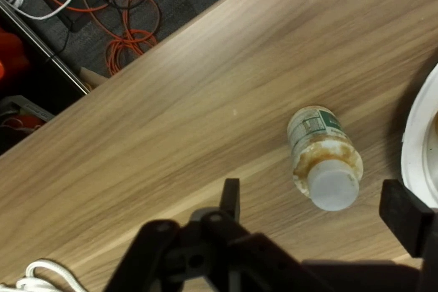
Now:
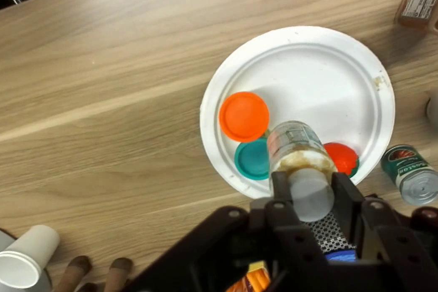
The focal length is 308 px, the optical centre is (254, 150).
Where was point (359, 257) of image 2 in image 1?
on the gripper
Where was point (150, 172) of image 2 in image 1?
[319, 238]
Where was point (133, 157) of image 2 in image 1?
[296, 224]
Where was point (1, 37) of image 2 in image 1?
[115, 113]
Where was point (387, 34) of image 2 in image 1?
out of view
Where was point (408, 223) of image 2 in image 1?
on the gripper
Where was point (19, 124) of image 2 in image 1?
[149, 214]
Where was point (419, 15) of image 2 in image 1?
out of view
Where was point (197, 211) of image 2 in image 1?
hidden
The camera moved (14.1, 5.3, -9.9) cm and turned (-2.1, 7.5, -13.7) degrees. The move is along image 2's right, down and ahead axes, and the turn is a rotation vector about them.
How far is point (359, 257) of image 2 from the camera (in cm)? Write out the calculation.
Same point in image 1: it moves with the camera, so can't triangulate
Depth by eye ≈ 12.9 cm
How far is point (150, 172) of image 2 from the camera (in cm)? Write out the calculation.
Same point in image 1: (319, 238)
Lens distortion: small
With the camera's turn undone = (319, 238) rotated by (2.1, -7.5, 13.7) degrees = (257, 233)
Parallax in x = 257 - 150 = 107 px
Pixels from centre = 257 - 254 = 3 px
Depth = (focal length × move right - pixels from centre × move ahead) / parallax = (308 × 14.1 - 3 × (-9.9)) / 107 = (4342.8 - (-29.7)) / 107 = 4372.5 / 107 = 40.9 cm
